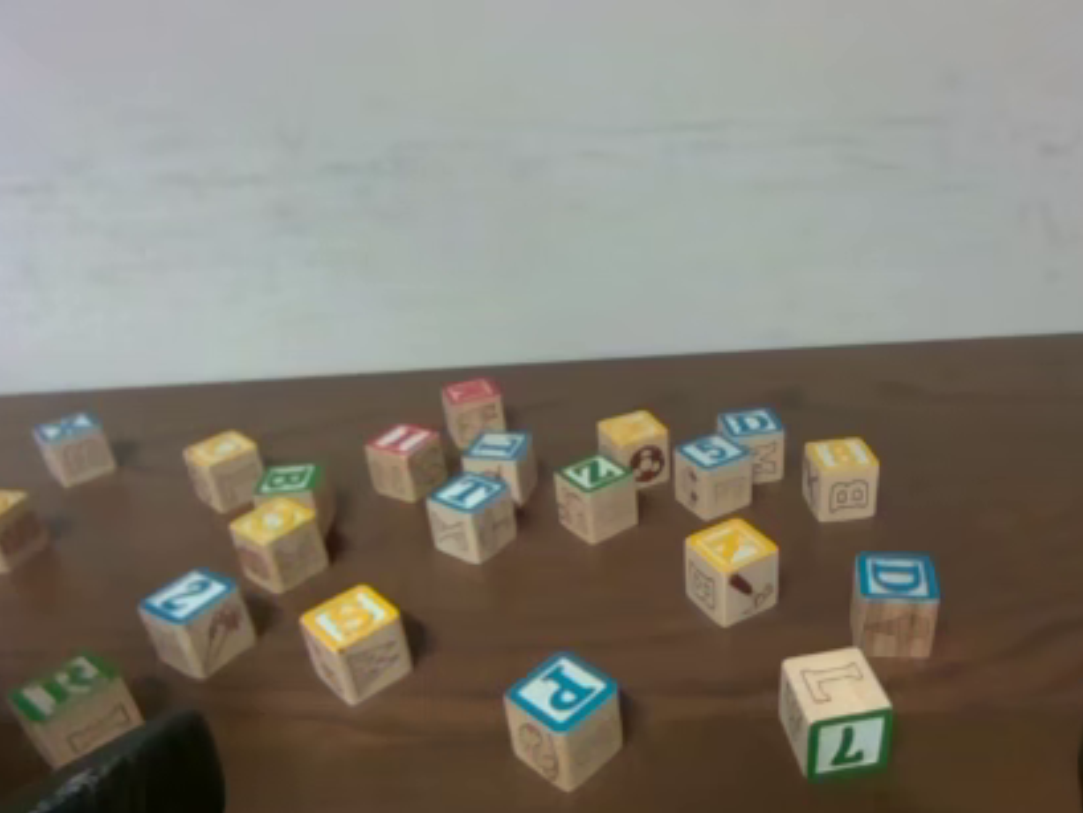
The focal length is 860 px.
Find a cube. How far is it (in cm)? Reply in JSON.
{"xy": [832, 703], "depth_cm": 29.0}
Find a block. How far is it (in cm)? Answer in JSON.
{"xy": [562, 700], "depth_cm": 29.5}
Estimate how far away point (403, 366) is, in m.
0.625
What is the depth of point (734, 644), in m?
0.362
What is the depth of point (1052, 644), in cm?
35.3
